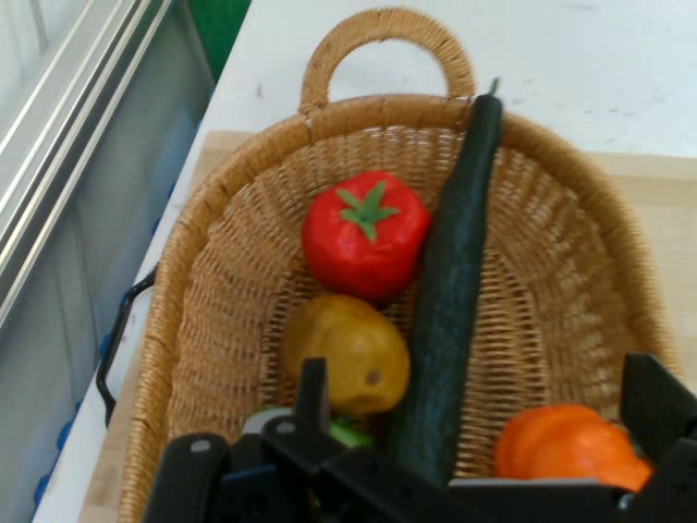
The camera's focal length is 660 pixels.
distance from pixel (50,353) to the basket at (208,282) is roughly 41.8 cm
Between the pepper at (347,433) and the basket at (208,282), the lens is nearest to the pepper.
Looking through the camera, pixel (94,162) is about 74.9 cm away.
